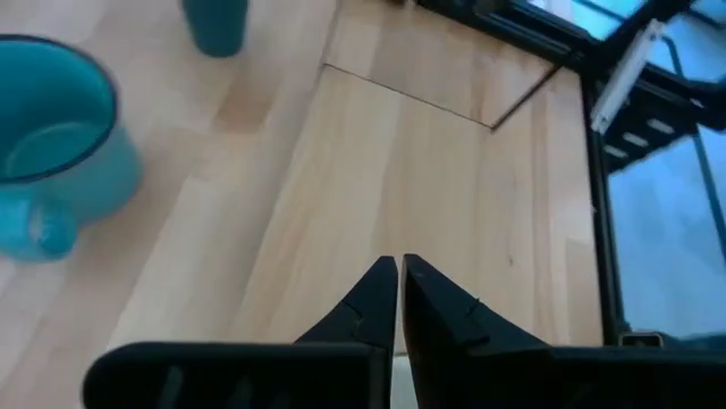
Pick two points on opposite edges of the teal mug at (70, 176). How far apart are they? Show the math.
True size ≈ 14.5 cm
Endpoints: (70, 48), (70, 250)
Size in pixels = 250 − 48 = 202 px
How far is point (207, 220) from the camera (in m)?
0.33
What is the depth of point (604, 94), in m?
0.55
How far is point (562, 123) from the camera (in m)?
0.53
